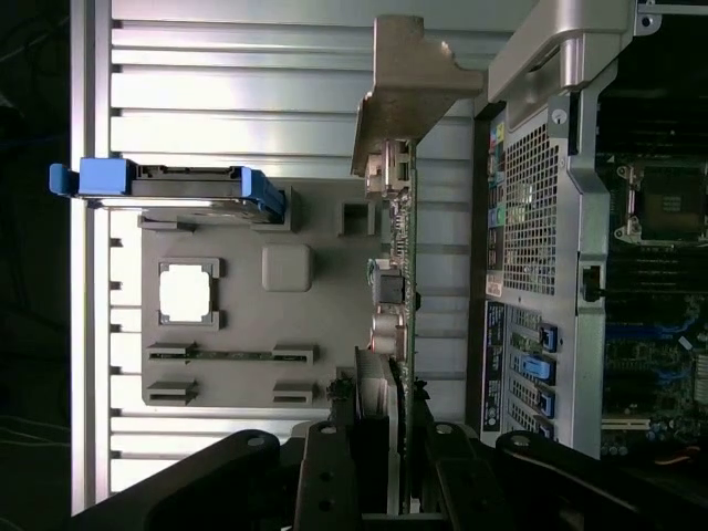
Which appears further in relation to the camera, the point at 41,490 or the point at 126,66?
the point at 41,490

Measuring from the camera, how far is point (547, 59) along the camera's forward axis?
0.268m

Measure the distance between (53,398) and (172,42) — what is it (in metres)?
1.304

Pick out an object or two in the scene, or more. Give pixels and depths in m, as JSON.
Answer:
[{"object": "memory stick", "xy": [226, 355], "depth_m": 0.384}, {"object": "square CPU chip", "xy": [184, 293], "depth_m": 0.382}, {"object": "gpu", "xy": [395, 288], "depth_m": 0.135}]

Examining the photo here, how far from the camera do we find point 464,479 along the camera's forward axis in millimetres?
85

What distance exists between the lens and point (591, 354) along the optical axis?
24.0 cm

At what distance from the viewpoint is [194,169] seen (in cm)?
24.8

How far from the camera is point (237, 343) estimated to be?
1.310 feet

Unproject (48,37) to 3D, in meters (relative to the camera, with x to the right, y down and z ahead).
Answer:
(-0.889, -0.683, 1.257)

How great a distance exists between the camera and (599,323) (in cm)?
23.9

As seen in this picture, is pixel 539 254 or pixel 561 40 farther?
pixel 539 254

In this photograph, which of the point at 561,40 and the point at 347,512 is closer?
the point at 347,512

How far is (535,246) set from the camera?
0.292 m

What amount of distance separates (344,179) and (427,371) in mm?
194

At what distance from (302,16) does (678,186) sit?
37.4cm

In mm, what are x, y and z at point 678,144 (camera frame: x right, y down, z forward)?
(291, -113, 385)

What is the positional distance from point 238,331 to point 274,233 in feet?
0.313

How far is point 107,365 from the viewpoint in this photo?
1.331ft
